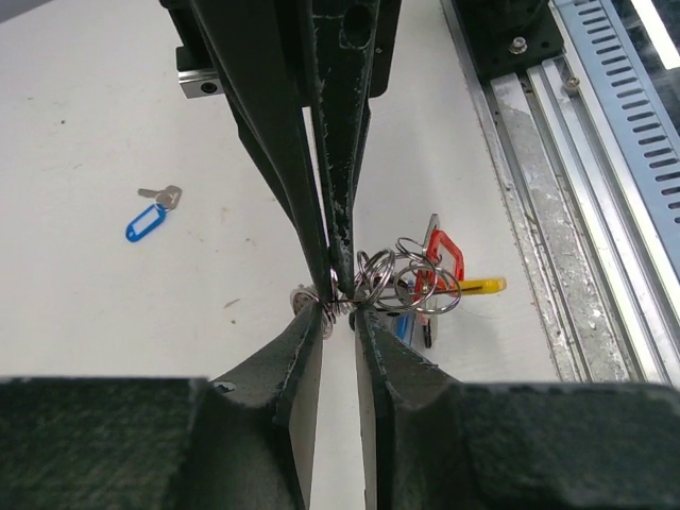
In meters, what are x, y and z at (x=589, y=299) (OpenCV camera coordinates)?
(0.170, 0.027, 0.282)

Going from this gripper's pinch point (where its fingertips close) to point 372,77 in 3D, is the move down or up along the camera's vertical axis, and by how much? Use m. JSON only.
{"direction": "up", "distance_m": 0.087}

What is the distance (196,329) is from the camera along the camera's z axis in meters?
0.355

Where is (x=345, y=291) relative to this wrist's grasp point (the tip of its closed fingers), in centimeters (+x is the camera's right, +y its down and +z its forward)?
(0.2, -0.8, -1.5)

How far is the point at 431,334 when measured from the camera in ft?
0.981

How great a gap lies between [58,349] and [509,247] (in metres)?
0.410

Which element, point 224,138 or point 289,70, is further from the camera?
point 224,138

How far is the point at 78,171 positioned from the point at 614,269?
1.699ft

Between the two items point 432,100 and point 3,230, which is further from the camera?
point 3,230

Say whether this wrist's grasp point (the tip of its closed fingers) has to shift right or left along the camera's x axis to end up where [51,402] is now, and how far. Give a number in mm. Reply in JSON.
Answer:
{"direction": "left", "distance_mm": 24}

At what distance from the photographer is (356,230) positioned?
0.342 meters

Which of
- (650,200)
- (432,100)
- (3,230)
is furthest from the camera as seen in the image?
(3,230)

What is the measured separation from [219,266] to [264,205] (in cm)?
6.7

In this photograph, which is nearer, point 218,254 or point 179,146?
point 218,254

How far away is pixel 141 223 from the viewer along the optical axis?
1.327 ft

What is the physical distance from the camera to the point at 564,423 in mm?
32

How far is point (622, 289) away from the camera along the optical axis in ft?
0.913

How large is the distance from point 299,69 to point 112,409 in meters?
0.095

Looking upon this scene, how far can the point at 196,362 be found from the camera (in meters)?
0.346

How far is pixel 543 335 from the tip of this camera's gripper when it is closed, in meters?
0.193

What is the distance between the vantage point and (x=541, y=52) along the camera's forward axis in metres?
0.338

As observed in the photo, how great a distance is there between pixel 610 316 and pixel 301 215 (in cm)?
25.1

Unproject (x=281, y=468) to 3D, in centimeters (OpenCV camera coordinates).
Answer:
(-0.9, 3.1, 6.1)

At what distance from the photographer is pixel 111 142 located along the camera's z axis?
1.488 ft

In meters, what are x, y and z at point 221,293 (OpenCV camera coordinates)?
(-0.102, 0.030, 0.359)

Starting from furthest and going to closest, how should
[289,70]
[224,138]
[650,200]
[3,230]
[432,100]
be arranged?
[3,230] → [224,138] → [432,100] → [650,200] → [289,70]

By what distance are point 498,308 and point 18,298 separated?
46.2 cm
